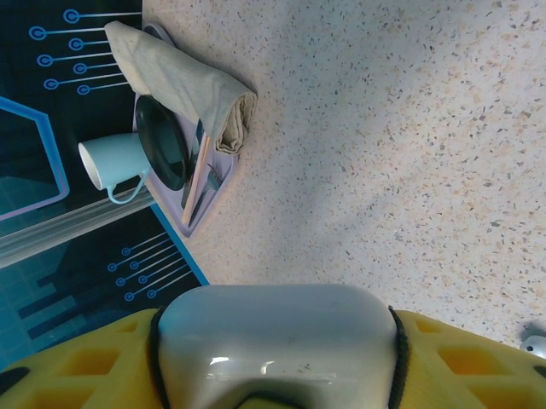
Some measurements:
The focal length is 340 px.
The z-distance from the camera to the white charging case @ (273, 328) is 72 mm.
The offset in depth of the point at (321, 98) relative to the point at (498, 278) is 53 mm.
From the lens, the point at (255, 124) is about 349 mm away.
From the lens, the point at (182, 56) is about 360 mm away.
The point at (182, 56) and the white charging case @ (273, 328) sit about 359 mm from each other.
The distance between the lens and the point at (223, 374) is 70 mm.
Taking depth into account, the point at (276, 110) and the point at (321, 98) are 58 mm apart.
